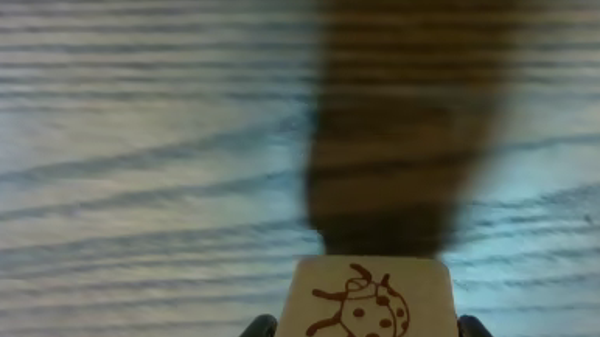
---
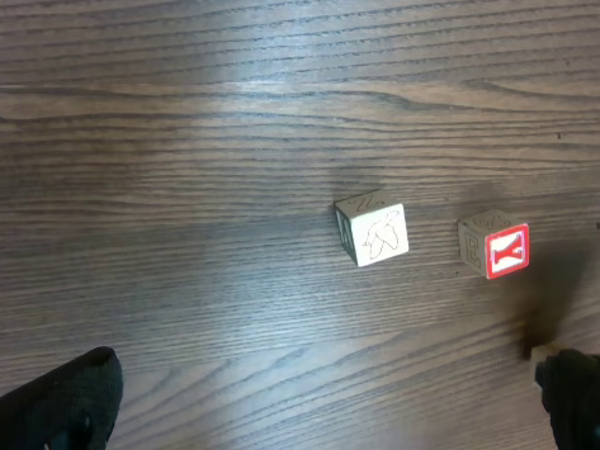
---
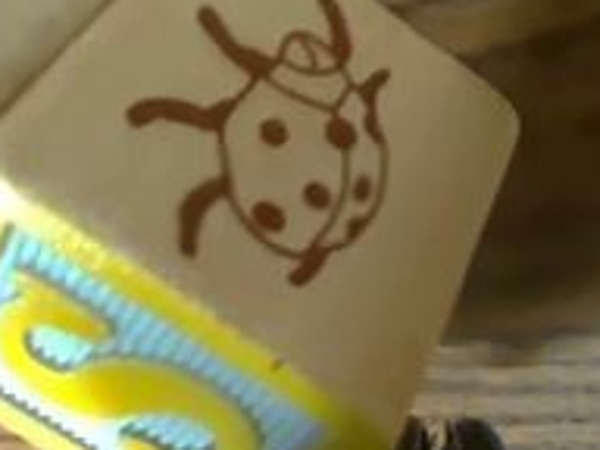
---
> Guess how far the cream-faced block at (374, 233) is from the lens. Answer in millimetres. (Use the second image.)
It's 218 millimeters away.
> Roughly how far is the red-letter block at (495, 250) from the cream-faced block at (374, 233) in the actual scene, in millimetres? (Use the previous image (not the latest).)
I'd say 79 millimeters.
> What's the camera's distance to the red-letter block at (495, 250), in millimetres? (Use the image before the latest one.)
About 235 millimeters from the camera.
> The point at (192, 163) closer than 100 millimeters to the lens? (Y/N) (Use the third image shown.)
Y.
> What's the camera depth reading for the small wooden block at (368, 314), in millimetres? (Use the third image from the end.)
Maybe 86 millimeters.
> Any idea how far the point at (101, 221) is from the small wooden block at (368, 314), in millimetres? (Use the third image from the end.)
roughly 69 millimeters
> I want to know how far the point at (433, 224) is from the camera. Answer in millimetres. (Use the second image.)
258 millimeters.
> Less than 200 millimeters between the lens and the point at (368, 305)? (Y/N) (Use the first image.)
Y.
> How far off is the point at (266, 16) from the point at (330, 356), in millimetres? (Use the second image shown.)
Around 207 millimeters.
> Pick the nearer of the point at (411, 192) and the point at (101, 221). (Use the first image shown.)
Closer: the point at (411, 192)
